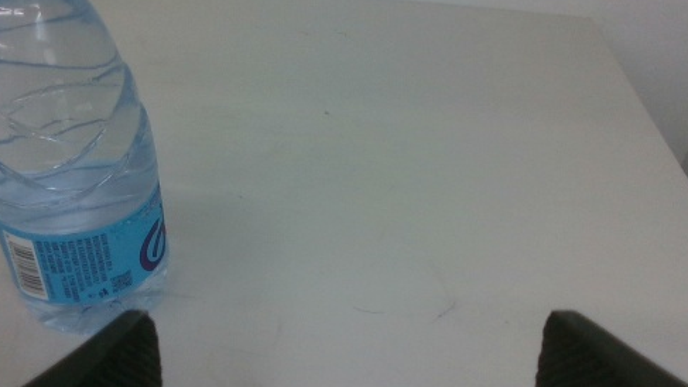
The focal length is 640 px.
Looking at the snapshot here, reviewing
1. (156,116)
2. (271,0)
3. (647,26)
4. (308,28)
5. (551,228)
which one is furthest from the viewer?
(647,26)

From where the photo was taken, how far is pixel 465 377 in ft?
0.917

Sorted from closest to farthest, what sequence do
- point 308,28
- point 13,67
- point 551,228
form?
point 13,67, point 551,228, point 308,28

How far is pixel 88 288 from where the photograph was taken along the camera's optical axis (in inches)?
9.93

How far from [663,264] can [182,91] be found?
316 millimetres

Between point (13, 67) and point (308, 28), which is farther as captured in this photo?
point (308, 28)

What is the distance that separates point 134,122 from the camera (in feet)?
0.819

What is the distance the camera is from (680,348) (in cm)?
30.4

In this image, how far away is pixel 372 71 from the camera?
0.489 m

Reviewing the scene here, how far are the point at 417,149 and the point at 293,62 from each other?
0.136 meters

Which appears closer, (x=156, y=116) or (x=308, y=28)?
(x=156, y=116)

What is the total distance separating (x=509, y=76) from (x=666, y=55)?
0.232 m

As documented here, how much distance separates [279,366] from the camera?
0.274 metres

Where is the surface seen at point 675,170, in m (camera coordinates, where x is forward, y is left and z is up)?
(0.422, -0.213, 0.015)

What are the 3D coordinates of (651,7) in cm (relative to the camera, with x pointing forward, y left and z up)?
(60.7, -28.6, 17.3)

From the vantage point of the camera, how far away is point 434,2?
611 millimetres

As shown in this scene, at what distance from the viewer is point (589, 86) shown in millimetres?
501

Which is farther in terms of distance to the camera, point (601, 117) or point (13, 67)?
point (601, 117)

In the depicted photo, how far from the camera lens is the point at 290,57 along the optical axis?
0.496 m

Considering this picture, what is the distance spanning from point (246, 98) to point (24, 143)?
23.9cm

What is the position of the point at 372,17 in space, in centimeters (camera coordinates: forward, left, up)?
(57.0, -2.5, 15.7)

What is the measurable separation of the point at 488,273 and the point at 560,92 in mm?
217

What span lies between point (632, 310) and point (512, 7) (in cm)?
37.5
